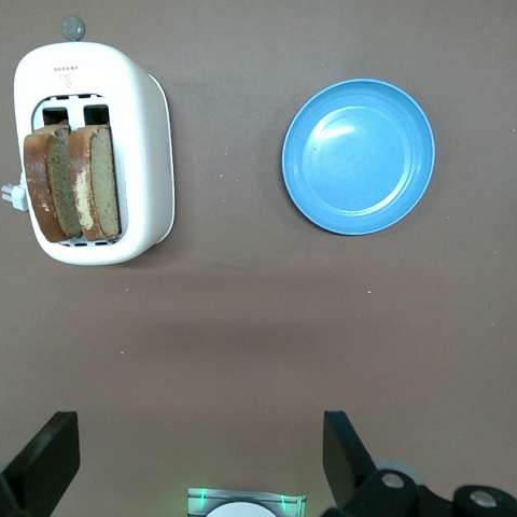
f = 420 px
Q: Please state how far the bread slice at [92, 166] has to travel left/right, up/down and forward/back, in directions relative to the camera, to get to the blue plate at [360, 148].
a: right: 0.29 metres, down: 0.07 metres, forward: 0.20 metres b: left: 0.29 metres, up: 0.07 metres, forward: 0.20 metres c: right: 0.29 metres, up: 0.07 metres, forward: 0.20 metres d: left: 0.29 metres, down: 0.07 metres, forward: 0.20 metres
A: c: right: 0.29 metres, up: 0.07 metres, forward: 0.20 metres
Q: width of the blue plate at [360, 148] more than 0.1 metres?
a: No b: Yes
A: b: Yes
